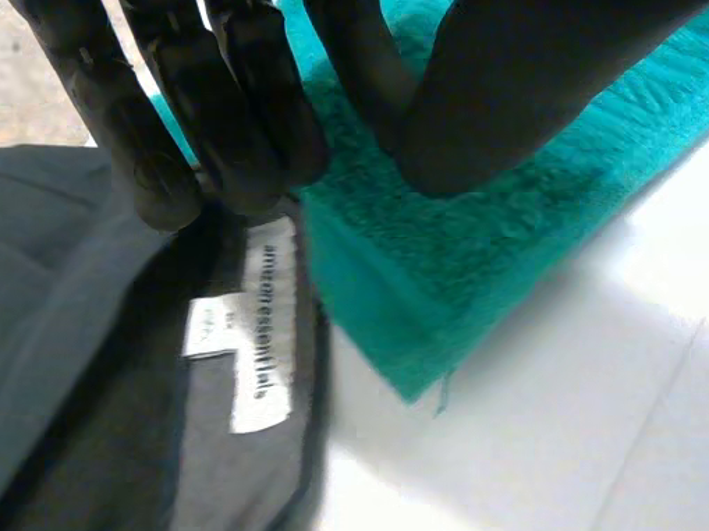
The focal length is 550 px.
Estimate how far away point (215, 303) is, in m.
0.171
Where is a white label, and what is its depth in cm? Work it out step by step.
Position in the image: (215, 315)
Opposite edges: (210, 356), (218, 298)
Size in the image = √((218 − 210)² + (356 − 298)²) = 59 px
True size ≈ 1.9 cm
Distance from the camera = focal length × true size ÷ size in the image = 550 × 1.9 ÷ 59 = 17.7 cm
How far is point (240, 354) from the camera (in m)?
0.157
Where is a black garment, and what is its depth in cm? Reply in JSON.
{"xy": [41, 417], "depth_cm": 14.5}
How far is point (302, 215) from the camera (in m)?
0.181
